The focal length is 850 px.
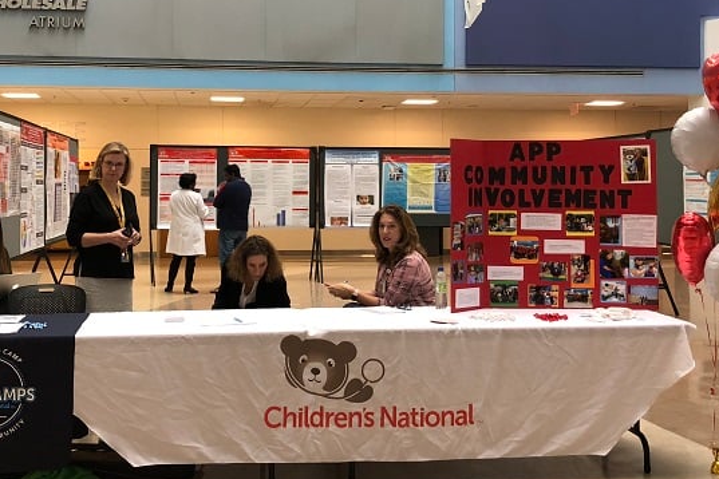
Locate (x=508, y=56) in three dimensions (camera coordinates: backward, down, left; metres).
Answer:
(-14.65, -3.17, -2.57)

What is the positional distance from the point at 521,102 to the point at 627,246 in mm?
12351

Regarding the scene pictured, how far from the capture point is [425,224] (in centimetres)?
1215

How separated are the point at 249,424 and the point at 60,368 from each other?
2.70 ft

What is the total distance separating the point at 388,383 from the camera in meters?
3.71

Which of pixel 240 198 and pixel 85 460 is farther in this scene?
pixel 240 198

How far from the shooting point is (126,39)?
44.7 feet

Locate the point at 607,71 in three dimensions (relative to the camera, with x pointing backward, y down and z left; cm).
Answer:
(-1495, -296, -436)

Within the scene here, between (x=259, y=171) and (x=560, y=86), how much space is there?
6.18 metres

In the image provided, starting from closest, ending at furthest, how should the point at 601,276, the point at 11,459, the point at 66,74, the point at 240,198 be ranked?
1. the point at 11,459
2. the point at 601,276
3. the point at 240,198
4. the point at 66,74

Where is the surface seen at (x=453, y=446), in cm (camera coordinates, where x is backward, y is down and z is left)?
(-378, 92, -41)

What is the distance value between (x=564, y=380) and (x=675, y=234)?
1.14 metres

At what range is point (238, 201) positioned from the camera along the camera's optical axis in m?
10.5

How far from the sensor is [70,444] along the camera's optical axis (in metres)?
3.51

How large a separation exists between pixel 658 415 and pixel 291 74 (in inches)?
405

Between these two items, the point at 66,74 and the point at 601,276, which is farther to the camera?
the point at 66,74

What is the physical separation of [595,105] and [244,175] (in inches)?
331

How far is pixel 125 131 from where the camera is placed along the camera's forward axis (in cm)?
1618

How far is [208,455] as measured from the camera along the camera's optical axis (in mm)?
3612

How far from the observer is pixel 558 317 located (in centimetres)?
405

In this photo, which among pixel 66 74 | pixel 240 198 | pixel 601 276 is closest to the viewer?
pixel 601 276

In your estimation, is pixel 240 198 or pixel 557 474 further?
pixel 240 198

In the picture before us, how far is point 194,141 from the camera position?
53.7ft
